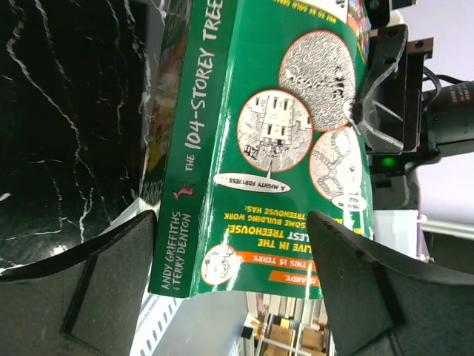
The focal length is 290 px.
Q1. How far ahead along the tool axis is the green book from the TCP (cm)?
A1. 3.1 cm

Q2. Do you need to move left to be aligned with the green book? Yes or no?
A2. no

